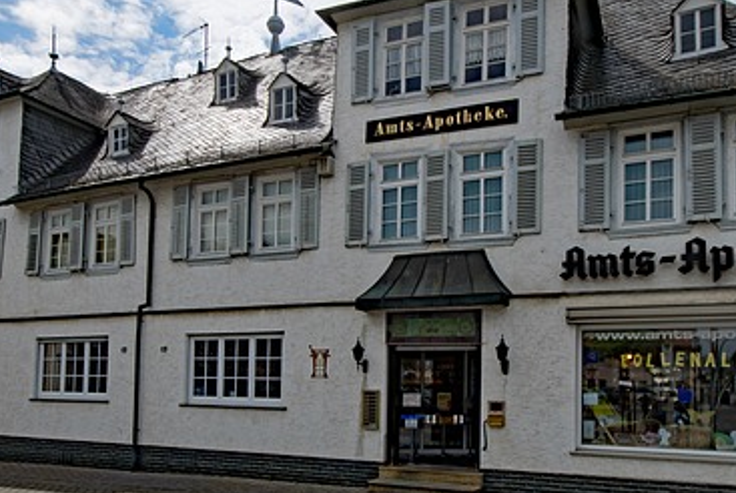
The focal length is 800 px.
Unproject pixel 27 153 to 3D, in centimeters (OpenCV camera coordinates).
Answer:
(-891, -243, 2143)

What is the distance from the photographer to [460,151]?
14.5m

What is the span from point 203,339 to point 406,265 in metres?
5.23

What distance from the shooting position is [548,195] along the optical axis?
13.5 m

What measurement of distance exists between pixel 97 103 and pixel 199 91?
4.10 m

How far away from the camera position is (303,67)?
20.1 meters

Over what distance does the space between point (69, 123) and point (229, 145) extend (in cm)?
689

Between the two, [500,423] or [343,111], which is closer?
[500,423]

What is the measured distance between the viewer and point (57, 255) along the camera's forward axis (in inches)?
795

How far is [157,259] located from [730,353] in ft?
39.3

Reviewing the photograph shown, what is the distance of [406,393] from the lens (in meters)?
14.7

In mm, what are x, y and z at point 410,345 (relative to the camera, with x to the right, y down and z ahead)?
(771, 1808, 14531)

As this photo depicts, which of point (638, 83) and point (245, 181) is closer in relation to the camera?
point (638, 83)

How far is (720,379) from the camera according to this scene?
11.9m

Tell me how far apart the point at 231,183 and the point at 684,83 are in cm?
924

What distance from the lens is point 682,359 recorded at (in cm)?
1228

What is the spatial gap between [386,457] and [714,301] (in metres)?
6.30

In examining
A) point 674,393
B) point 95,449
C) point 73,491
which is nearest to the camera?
point 674,393

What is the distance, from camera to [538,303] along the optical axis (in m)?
13.3

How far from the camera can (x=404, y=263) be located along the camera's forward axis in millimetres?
14638

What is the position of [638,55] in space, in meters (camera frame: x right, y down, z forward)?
(4.83, -3.41, 14.18)

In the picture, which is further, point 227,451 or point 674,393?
point 227,451

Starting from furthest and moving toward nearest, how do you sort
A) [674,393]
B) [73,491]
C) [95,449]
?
[95,449], [73,491], [674,393]
